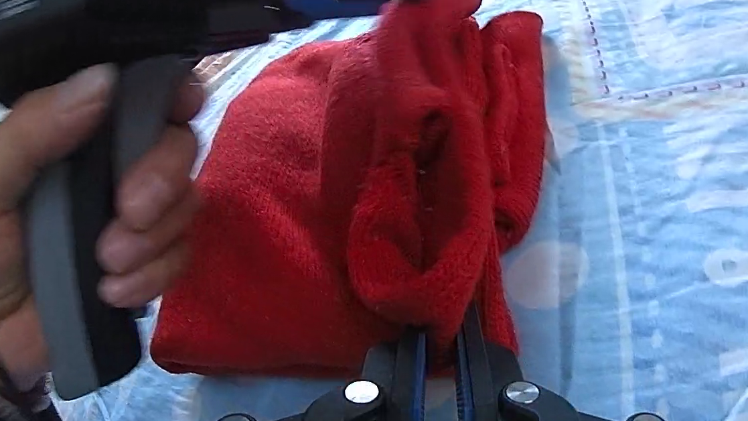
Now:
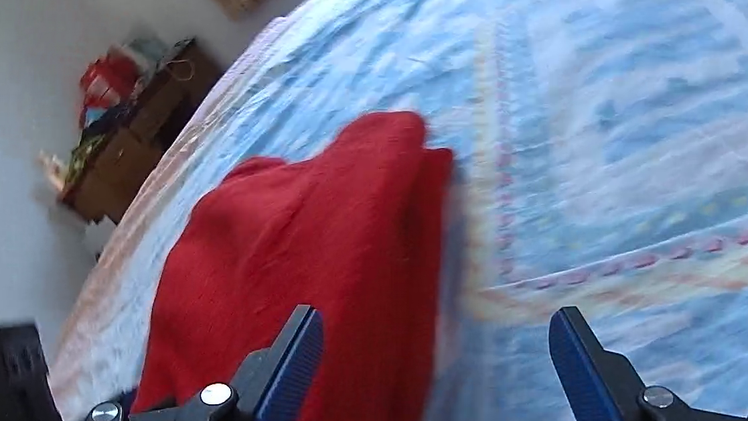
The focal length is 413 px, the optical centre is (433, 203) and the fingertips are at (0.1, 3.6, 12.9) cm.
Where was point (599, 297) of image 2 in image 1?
[683, 104]
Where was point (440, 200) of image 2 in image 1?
[543, 49]
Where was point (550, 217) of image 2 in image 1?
[635, 63]
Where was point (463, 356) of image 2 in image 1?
[581, 143]
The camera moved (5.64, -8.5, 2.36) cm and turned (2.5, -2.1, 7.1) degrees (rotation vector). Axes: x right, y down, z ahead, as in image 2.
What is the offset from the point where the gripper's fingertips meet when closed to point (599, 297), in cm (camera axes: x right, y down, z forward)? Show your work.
Match in image 1: (683, 104)
Lens distortion: too large to triangulate
Depth ≈ 13.3 cm
Right of the camera ≈ 5.8 cm
Down from the camera ≈ 3.3 cm
From the fingertips = (right, down, depth) − fingertips = (5.8, 3.3, 13.3) − (0.1, 3.6, 12.9) = (5.7, -0.3, 0.4) cm
If I closed now, would that point be between the fingertips? no
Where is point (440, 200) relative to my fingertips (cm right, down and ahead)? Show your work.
Match in image 1: (543, 49)
Lens distortion: too large to triangulate
Depth ≈ 20.0 cm
Right of the camera = (x − centre x) × depth ÷ focal length = (440 − 433) × 20.0 ÷ 413 = 0.3 cm
Down from the camera = (y − centre y) × depth ÷ focal length = (200 − 203) × 20.0 ÷ 413 = -0.1 cm
From the fingertips = (right, down, depth) − fingertips = (0.3, -0.1, 20.0) − (0.1, 3.6, 12.9) = (0.2, -3.7, 7.1) cm
If I closed now, would that point be between the fingertips? no
